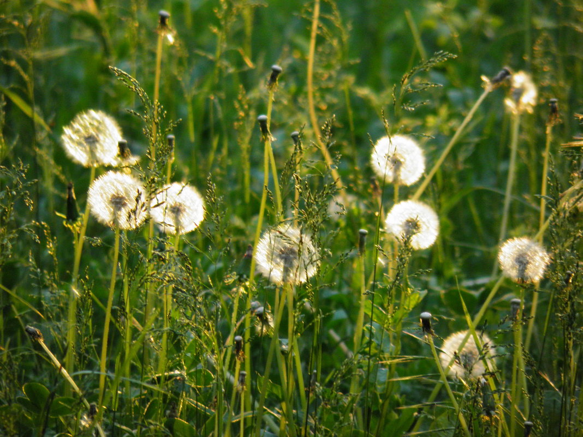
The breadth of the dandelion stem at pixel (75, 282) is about 0.4 cm.
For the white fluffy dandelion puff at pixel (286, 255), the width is 4.5 cm.
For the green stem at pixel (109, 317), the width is 0.4 cm.
